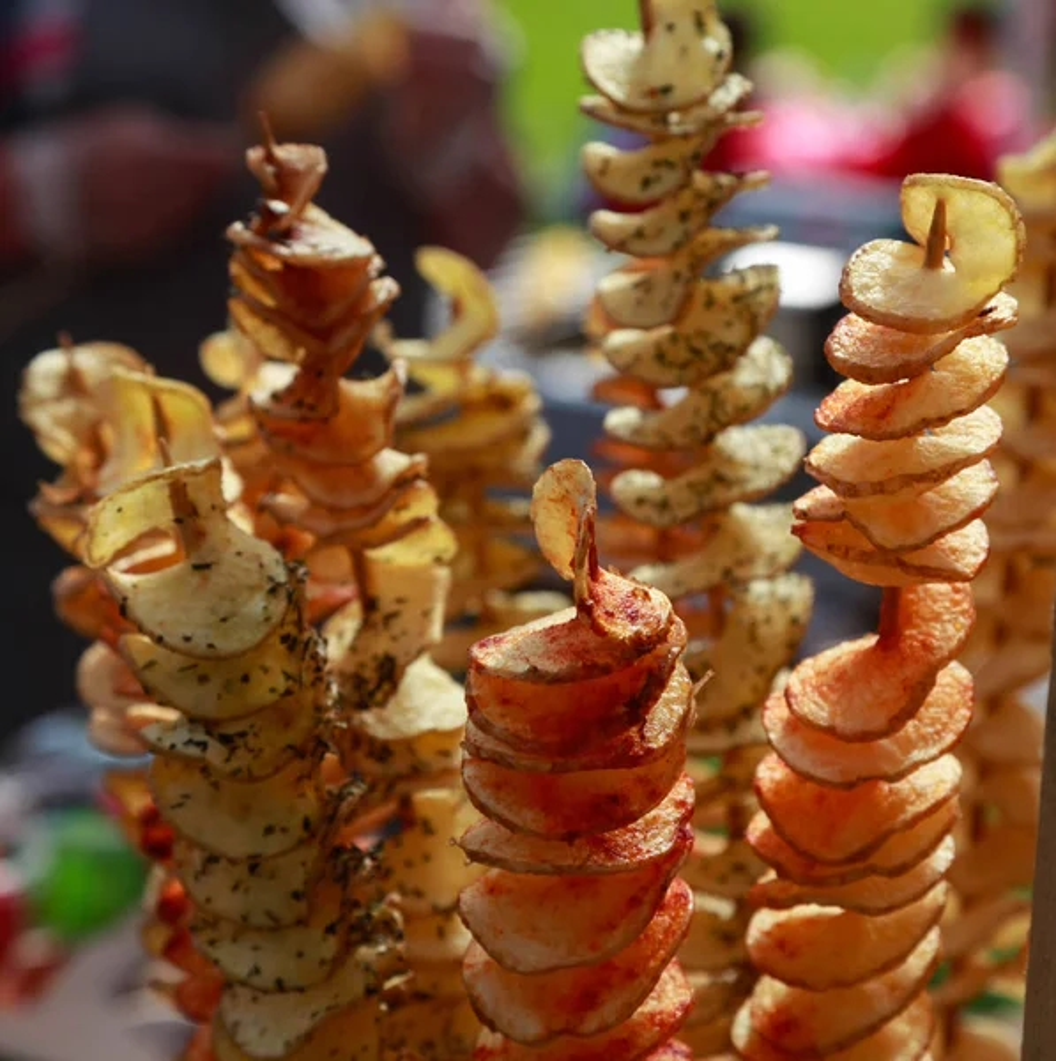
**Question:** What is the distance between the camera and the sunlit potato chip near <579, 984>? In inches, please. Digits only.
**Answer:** 22.1

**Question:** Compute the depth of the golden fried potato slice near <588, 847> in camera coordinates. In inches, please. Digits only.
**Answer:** 21.1

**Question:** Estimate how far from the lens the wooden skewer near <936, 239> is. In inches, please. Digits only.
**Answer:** 21.3

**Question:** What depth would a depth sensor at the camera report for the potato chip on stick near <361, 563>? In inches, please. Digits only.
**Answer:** 26.2

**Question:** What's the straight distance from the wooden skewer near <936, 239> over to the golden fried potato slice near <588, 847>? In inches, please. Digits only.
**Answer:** 6.3

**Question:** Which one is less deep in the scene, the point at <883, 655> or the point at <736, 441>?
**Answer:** point at <883, 655>

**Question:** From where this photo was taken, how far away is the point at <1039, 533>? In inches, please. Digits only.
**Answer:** 29.4

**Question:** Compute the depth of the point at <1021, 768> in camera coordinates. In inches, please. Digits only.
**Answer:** 31.0

